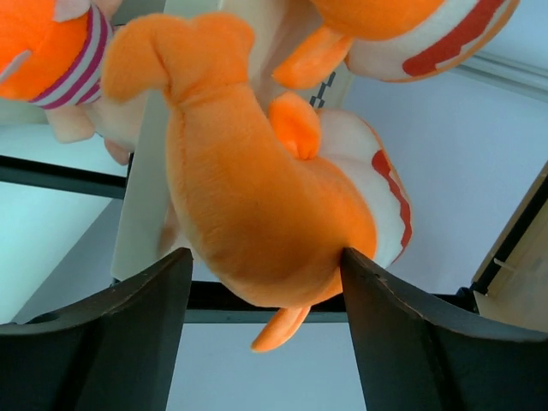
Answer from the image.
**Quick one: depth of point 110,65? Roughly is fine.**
9cm.

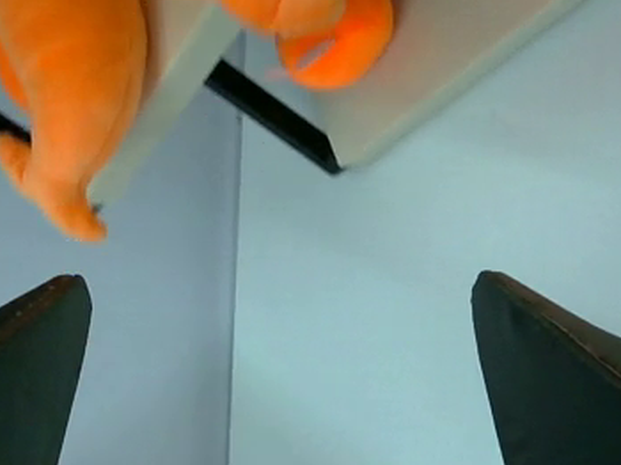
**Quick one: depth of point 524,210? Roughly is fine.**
43cm.

